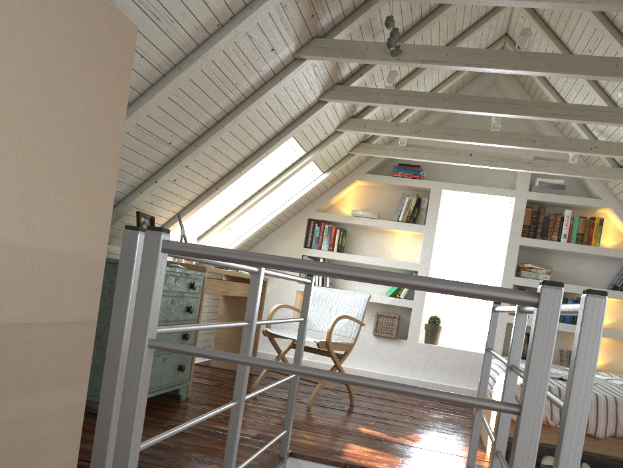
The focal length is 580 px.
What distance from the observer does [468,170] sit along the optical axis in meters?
5.24

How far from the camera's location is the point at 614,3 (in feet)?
6.90

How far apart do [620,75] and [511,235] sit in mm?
2377

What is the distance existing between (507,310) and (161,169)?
1942 mm

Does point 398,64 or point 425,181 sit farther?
point 425,181

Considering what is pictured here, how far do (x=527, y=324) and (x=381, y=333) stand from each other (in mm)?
1210

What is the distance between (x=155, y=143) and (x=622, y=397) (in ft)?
8.78

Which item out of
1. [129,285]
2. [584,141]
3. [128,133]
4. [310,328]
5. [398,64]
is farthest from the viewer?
[310,328]

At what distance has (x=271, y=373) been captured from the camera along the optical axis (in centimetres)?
487

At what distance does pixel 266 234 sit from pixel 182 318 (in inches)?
84.5

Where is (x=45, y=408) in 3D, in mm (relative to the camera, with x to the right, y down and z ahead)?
(-817, 533, 1748)

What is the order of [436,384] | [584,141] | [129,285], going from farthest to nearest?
1. [436,384]
2. [584,141]
3. [129,285]

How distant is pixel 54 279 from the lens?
5.73 feet

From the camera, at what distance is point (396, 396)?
15.3 feet

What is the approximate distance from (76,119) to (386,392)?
3688 millimetres

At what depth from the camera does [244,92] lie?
9.80 feet

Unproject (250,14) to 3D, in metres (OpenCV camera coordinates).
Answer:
(-0.24, -0.86, 2.44)

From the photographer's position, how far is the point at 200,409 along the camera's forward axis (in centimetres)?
321

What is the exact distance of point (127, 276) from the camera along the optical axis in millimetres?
1073

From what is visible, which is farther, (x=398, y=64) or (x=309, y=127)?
(x=309, y=127)

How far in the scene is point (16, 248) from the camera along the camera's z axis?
1.58m

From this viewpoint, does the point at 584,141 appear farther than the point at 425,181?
No

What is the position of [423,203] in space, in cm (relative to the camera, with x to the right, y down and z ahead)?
(97, -25, 510)
